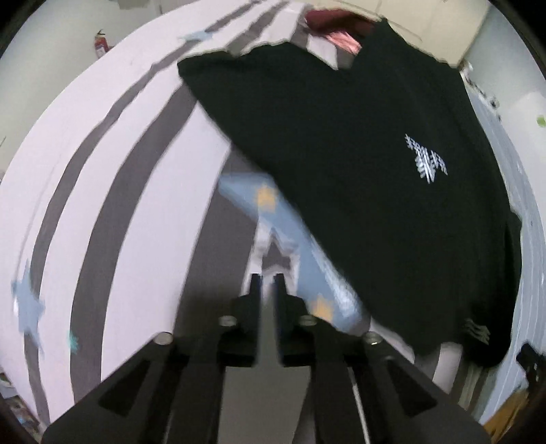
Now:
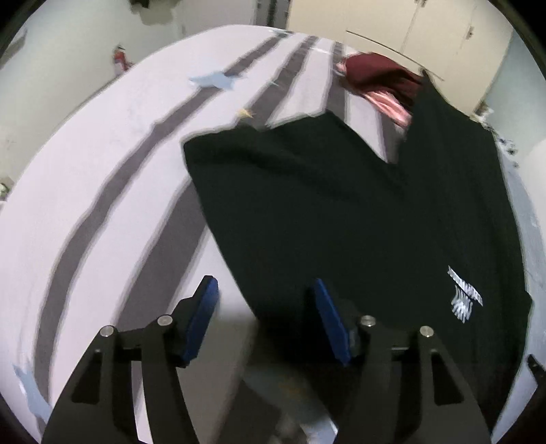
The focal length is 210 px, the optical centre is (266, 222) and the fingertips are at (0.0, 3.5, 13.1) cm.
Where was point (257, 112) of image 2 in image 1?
[231, 49]
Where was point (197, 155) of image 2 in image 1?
[188, 68]
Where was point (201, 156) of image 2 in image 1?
[191, 69]
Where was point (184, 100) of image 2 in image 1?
[174, 49]
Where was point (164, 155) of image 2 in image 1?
[162, 76]
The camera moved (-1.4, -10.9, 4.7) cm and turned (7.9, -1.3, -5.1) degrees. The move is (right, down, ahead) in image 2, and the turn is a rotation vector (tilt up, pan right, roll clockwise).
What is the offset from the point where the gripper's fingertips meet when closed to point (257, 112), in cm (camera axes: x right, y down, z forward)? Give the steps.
Same point in image 1: (231, 49)
Lens distortion: too large to triangulate
Depth ~ 23.5 cm
Right of the camera ~ -1.2 cm
Down from the camera ~ -13.7 cm
Offset = (right, down, depth) - fingertips = (-1.2, -13.7, 23.5) - (0.0, 3.5, 13.1) = (-1.2, -17.2, 10.4) cm
Between the fingers? no
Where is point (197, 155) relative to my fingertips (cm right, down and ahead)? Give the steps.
Same point in image 1: (188, 68)
Lens distortion: too large to triangulate
Depth ~ 18.0 cm
Right of the camera ~ -6.4 cm
Down from the camera ~ -6.2 cm
Offset = (right, down, depth) - fingertips = (-6.4, -6.2, 18.0) - (0.0, 3.5, 13.1) = (-6.4, -9.7, 4.9) cm
Between the fingers? no
